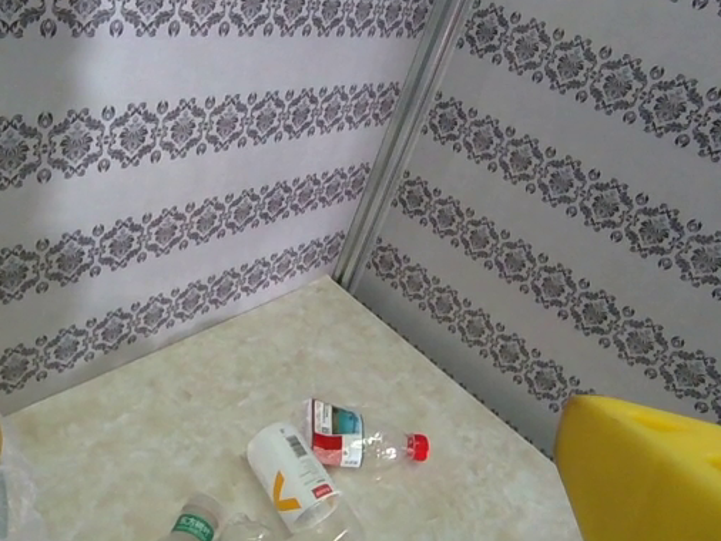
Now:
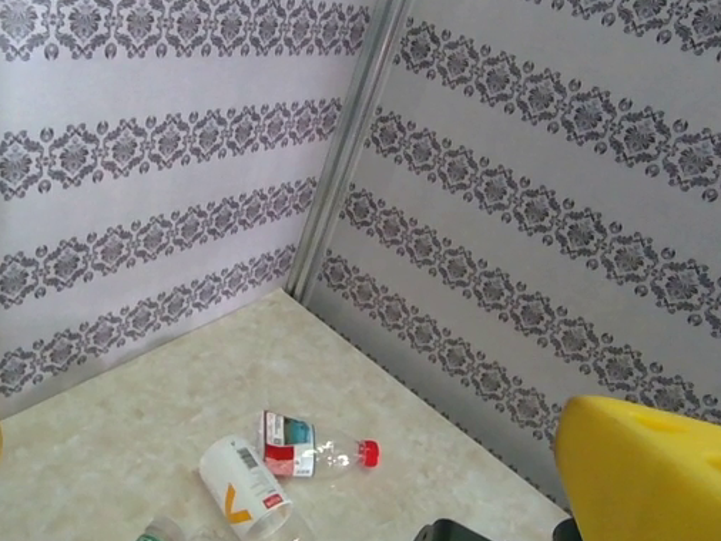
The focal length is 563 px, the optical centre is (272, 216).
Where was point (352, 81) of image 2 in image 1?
[413, 65]
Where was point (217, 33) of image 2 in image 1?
[280, 12]
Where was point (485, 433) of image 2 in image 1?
[536, 432]
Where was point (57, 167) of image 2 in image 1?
[117, 146]
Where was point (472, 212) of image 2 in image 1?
[534, 205]
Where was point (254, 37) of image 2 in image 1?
[316, 17]
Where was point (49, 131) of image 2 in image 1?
[110, 110]
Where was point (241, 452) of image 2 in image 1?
[290, 439]
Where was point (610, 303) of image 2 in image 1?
[683, 306]
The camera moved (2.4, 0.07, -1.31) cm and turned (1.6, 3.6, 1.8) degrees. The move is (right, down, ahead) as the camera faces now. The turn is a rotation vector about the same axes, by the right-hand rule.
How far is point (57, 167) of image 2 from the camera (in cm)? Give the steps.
In image 1: (117, 146)
Lens distortion: small
Without the rotation = (117, 146) rotated by (-1.6, -3.6, -1.8) degrees = (77, 166)
Disparity in x = 77 - 57 = 20 px
Pixels from centre = 77 - 272 = -195 px
Depth = (focal length * move right - pixels from centre * move ahead) / disparity = (563 * 2.4 - (-195) * (-1.31)) / 20 = (1351.2 - 255.45) / 20 = 1095.75 / 20 = 54.8 cm
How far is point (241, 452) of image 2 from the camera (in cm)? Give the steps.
In image 1: (290, 439)
Lens distortion: small
Without the rotation = (290, 439) rotated by (-1.6, -3.6, -1.8) degrees = (262, 457)
Disparity in x = 262 - 241 = 21 px
Pixels from centre = 262 - 272 = -10 px
Depth = (focal length * move right - pixels from centre * move ahead) / disparity = (563 * 2.4 - (-10) * (-1.31)) / 21 = (1351.2 - 13.1) / 21 = 1338.1 / 21 = 63.7 cm
